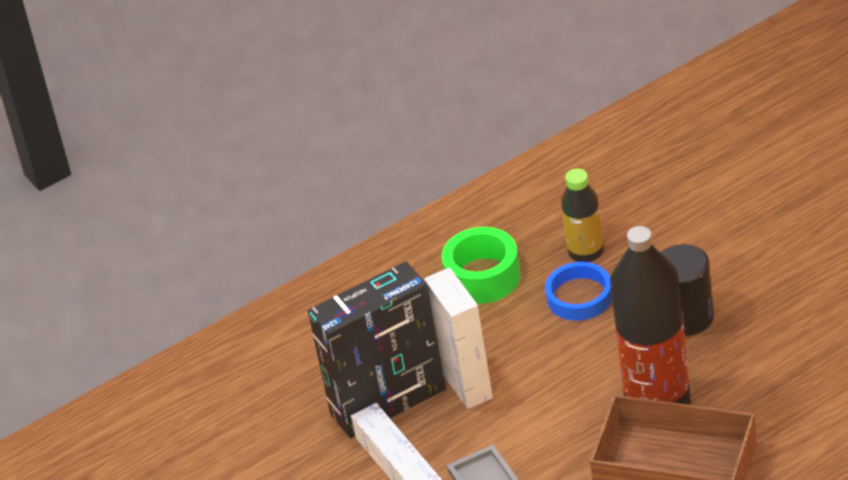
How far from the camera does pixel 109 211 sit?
5.578 metres

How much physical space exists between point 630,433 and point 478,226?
475 mm

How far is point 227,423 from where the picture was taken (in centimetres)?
415.3

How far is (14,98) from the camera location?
548.6cm

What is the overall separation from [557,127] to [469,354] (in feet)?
5.207

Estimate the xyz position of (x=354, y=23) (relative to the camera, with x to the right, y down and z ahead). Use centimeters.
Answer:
(-13.4, -41.7, 588.4)

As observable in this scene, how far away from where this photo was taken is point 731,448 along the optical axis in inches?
157.33

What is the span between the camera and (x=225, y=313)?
210.31 inches

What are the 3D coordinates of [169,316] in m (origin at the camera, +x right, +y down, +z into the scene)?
(-0.446, 0.134, 5.355)

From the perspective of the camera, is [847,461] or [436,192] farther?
[436,192]

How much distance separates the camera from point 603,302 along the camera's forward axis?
4.205m

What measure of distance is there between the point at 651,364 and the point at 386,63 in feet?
6.305

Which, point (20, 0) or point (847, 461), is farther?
point (20, 0)

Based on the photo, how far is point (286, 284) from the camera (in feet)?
14.232

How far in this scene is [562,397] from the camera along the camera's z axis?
4107 mm

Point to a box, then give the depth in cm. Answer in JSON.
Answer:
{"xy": [378, 346], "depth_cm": 402.8}

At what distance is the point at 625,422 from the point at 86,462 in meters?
0.731

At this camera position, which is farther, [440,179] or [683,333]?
[440,179]
